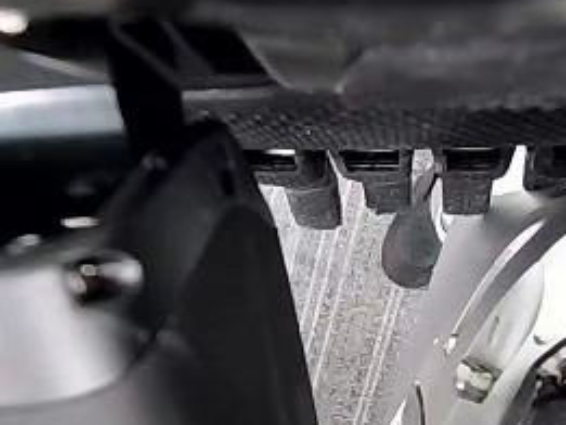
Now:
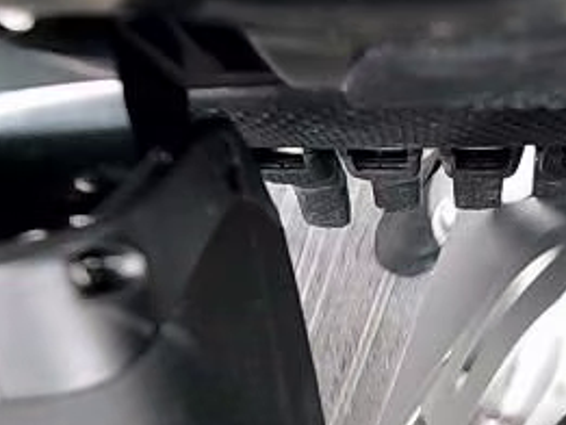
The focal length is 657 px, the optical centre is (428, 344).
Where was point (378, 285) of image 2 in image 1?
[387, 297]
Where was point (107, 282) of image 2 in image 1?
on the gripper
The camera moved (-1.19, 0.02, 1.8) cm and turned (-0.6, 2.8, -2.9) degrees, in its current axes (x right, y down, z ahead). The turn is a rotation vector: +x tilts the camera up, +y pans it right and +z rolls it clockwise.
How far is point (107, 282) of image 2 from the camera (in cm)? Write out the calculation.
Match in image 1: it moves with the camera, so can't triangulate
Depth by eye ≈ 4.5 cm
